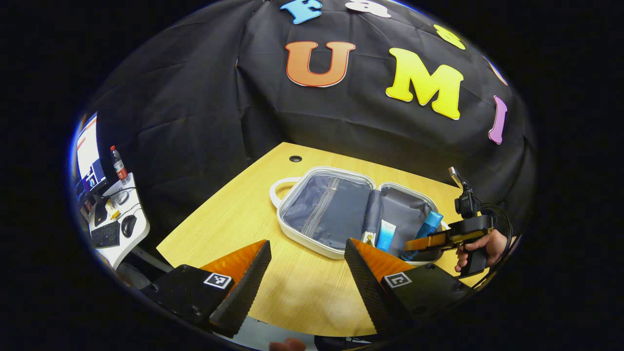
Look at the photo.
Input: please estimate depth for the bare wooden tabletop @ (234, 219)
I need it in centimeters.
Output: The estimated depth of the bare wooden tabletop @ (234, 219) from the camera is 33.7 centimeters.
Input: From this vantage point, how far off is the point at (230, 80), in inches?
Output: Looking through the camera, the point at (230, 80) is about 21.3 inches away.
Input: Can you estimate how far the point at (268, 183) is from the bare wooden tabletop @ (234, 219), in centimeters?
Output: The bare wooden tabletop @ (234, 219) and the point at (268, 183) are 17.6 centimeters apart.
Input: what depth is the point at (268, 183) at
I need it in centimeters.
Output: Looking through the camera, the point at (268, 183) is about 47.1 centimeters away.
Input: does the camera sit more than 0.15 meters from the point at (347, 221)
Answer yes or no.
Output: yes
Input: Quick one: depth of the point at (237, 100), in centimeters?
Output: The z-distance from the camera to the point at (237, 100) is 63.5 centimeters.
